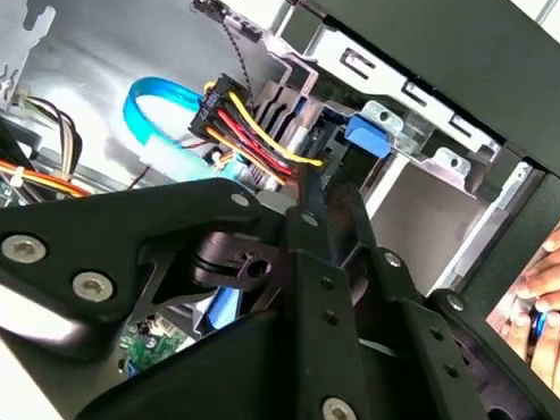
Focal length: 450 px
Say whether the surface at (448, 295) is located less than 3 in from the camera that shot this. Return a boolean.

false

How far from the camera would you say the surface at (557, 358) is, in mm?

383 mm

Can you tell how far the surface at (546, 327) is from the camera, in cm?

38.8 cm

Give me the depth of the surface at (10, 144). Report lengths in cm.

20.8 cm

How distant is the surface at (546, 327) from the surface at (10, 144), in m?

0.426 m

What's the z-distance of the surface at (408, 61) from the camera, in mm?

146 mm

